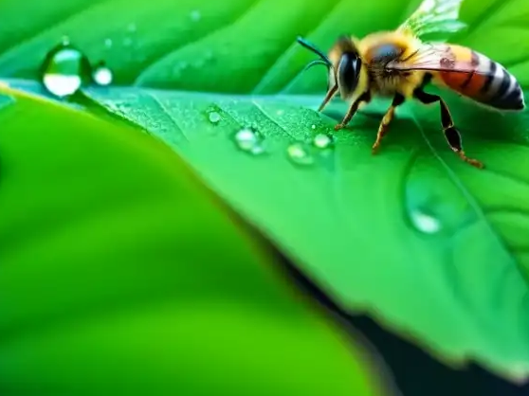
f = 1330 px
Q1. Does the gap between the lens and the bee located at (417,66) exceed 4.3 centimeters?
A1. yes

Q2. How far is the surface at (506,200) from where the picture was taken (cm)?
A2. The surface at (506,200) sits about 7.0 centimeters away.

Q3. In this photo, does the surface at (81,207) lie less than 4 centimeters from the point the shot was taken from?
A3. no

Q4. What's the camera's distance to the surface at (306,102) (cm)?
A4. 8.3 centimeters from the camera.

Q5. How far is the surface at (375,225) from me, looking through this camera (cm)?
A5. Depth: 6.7 centimeters.

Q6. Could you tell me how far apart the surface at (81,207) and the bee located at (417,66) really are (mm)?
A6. ~31 millimeters

